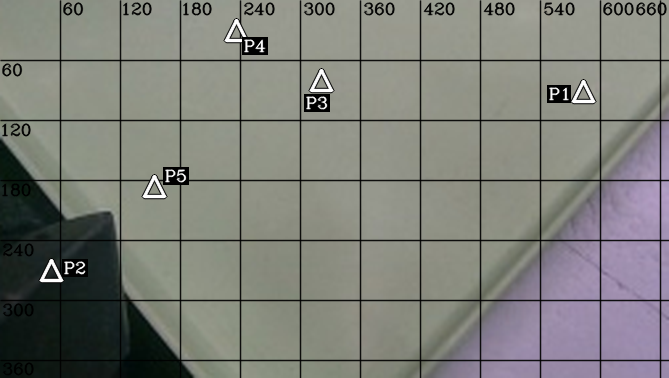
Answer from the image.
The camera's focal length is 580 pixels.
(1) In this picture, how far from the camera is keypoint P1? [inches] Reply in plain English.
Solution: 8.4 inches from the camera.
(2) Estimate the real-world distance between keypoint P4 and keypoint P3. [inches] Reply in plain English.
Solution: Roughly 2.0 inches in a straight line.
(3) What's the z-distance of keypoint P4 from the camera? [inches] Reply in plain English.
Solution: Roughly 10.1 inches.
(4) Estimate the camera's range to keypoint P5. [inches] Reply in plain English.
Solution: Looks like 8.7 inches.
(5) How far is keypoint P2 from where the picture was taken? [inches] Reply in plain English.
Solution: It's about 2.8 inches away.
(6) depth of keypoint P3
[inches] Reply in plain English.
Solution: Approximately 9.3 inches.
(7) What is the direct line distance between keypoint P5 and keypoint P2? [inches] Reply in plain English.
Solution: Straight line: 6.0 inches.
